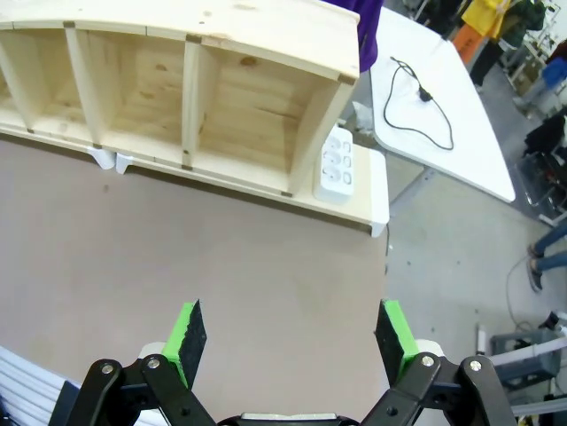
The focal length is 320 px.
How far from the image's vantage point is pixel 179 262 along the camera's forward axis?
0.538 m

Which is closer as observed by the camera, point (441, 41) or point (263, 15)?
point (263, 15)

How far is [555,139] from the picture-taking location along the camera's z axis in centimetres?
239.7

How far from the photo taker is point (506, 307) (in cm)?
185.8

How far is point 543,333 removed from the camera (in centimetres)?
129.7

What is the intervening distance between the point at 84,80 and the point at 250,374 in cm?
53.9

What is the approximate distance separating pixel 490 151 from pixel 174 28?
116.3 cm

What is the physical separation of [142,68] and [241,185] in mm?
332

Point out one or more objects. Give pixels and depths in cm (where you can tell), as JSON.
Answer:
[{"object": "white power strip", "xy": [337, 164], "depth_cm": 62.0}, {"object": "separate white table", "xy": [469, 150], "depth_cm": 98.5}, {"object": "cable", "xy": [425, 95]}]

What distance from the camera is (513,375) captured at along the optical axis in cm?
136.7

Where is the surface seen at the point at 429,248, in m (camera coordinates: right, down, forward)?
(0.916, 0.178, 1.890)

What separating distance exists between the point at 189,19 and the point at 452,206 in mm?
2264

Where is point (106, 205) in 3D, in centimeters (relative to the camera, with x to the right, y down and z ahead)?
(-33.7, -2.7, 54.6)

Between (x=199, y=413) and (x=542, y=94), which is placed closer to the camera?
(x=199, y=413)

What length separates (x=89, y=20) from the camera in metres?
0.301

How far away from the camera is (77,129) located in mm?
525

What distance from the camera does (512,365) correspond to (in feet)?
4.440

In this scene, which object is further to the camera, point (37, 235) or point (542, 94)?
point (542, 94)
